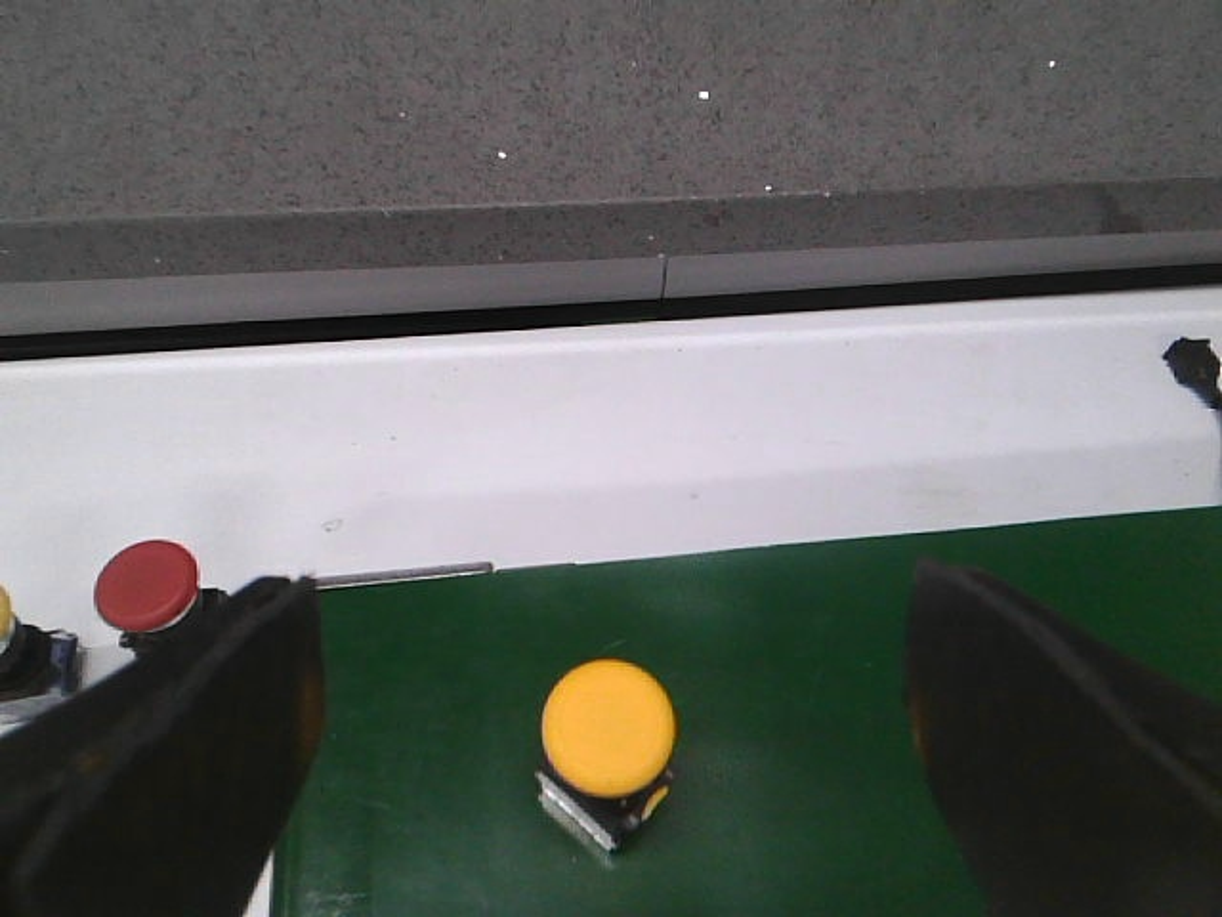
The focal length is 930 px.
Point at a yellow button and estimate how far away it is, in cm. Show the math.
Location: (608, 715)
Endpoints: (560, 680), (656, 776)
Span in the image = √((656 - 560)² + (776 - 680)²) = 136 px
Physical span ≈ 3.9 cm
Distance = focal length · physical span / span in the image = 930 · 3.9 / 136 = 26.7 cm
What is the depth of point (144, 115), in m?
0.484
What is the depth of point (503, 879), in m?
0.311
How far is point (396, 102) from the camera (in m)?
0.498
